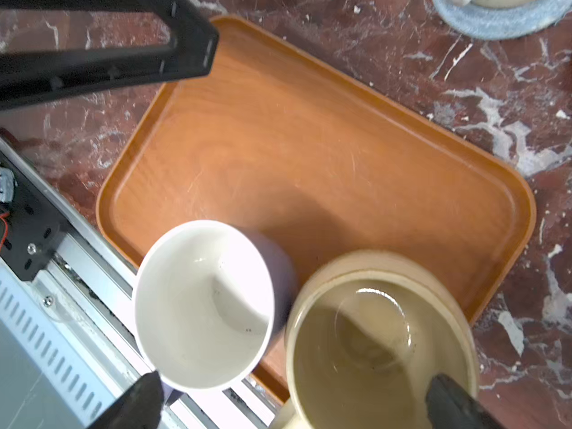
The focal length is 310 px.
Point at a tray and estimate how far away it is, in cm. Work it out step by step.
Pixel: (314, 128)
Edge pixels: (143, 116), (486, 305)
Size in the image = √((486 − 143)² + (305 − 116)²) = 392 px
Actual size ≈ 31.1 cm
Distance = focal length × actual size / size in the image = 310 × 31.1 / 392 = 24.6 cm
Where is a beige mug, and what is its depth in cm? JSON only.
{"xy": [380, 363], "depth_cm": 21.2}
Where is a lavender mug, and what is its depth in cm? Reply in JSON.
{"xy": [203, 304], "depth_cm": 23.5}
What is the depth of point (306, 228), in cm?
24.7
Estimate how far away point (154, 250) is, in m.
0.178
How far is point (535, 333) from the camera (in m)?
0.205
